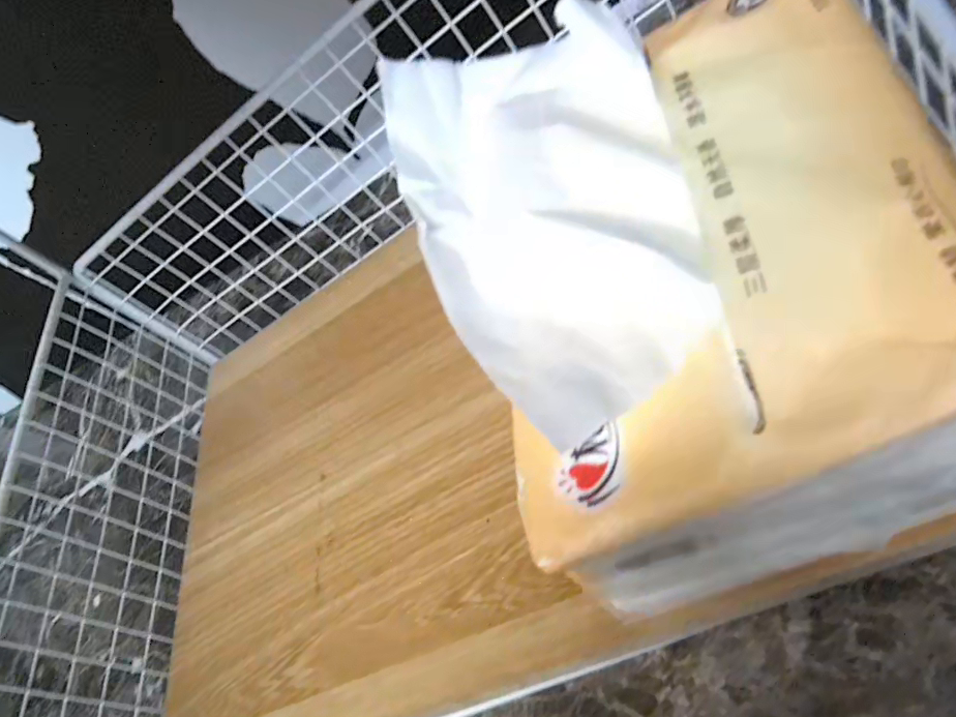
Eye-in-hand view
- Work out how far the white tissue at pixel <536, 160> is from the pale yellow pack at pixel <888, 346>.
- 8.8 centimeters
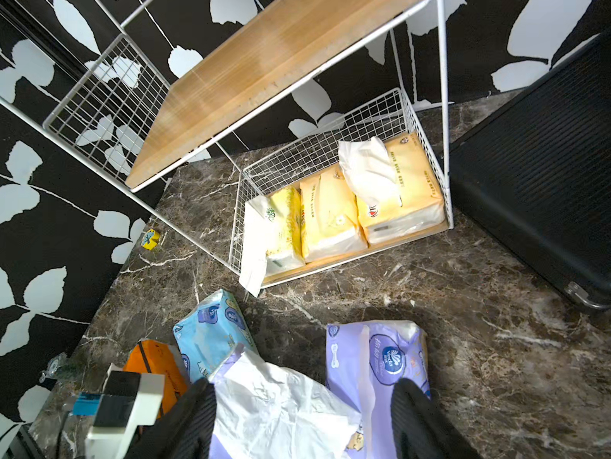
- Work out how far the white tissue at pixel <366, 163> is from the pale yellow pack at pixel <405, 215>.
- 8.8 centimeters
